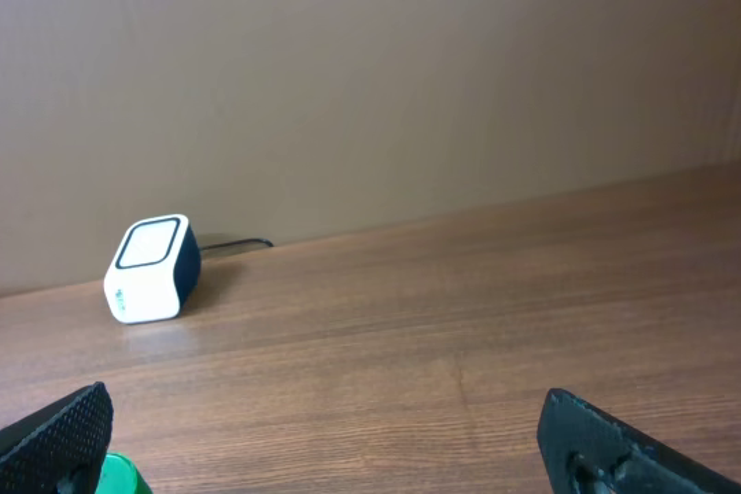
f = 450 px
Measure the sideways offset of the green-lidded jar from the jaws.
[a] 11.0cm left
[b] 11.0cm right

a

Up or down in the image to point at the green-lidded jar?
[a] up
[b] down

b

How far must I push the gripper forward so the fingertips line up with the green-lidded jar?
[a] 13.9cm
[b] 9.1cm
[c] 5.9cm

b

